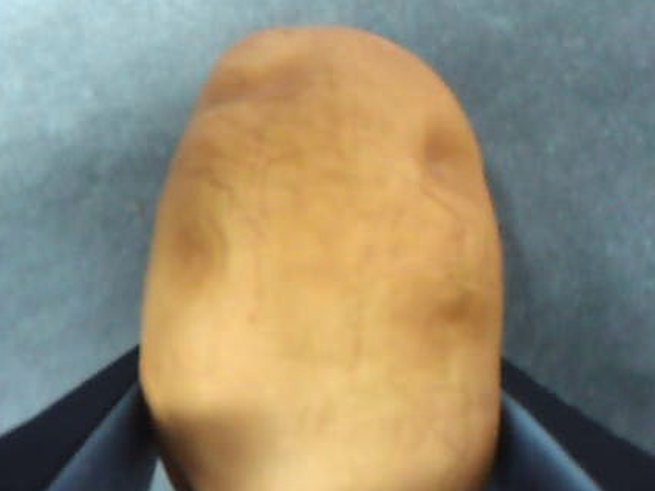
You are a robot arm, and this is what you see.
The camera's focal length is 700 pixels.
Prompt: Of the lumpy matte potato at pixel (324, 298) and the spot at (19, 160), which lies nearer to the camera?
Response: the lumpy matte potato at pixel (324, 298)

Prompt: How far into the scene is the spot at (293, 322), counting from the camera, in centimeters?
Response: 8.5 centimeters

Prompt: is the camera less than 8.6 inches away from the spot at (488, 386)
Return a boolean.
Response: true

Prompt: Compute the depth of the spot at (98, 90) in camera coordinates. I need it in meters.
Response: 0.166 meters

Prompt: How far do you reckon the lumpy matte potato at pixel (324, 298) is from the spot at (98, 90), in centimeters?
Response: 10.7 centimeters

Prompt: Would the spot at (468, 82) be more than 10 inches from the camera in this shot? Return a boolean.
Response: false

